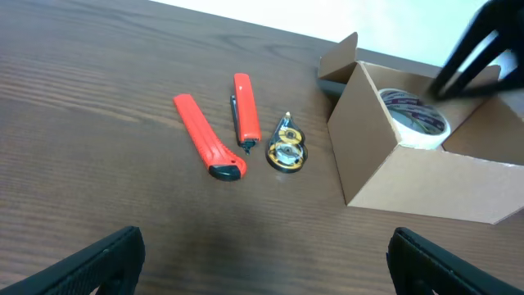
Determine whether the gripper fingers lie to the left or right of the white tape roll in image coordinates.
Left.
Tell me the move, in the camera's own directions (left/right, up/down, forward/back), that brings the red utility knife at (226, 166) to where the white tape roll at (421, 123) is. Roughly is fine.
Right: 8 inches, then up: 2 inches, then forward: 1 inch.
